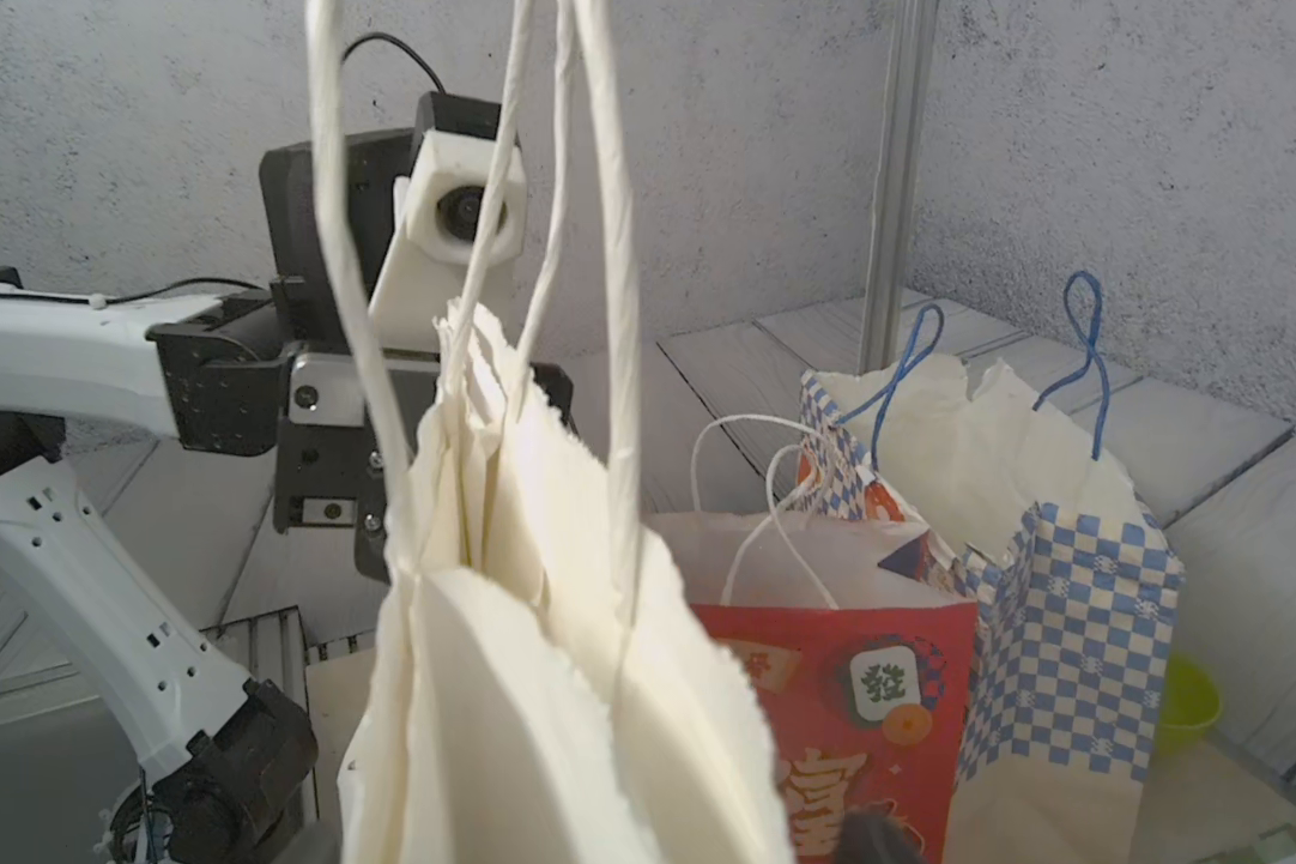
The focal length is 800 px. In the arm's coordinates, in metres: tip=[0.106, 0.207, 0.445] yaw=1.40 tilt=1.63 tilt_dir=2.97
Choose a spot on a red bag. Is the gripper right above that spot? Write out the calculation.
Red bag: pixel (857, 670)
Where the gripper would land: (605, 834)
Offset right in the picture ≈ 0.123 m
Offset up in the picture ≈ 0.264 m
Picture right, in the arm's axes = (cos(yaw), sin(yaw)) = (cos(1.40), sin(1.40)) = (0.170, 0.985)
Picture up, in the arm's axes = (-sin(yaw), cos(yaw)) = (-0.985, 0.170)
Move = offset right * picture right + offset up * picture up = 0.123 * (0.170, 0.985) + 0.264 * (-0.985, 0.170) = (-0.239, 0.166) m
New position = tip + move = (0.106, 0.207) + (-0.239, 0.166) = (-0.133, 0.373) m
Distance to move = sqrt((-0.239)^2 + 0.166^2) = 0.291 m
Lined up (within 0.02 m)? 0.291 >= 0.02, so no
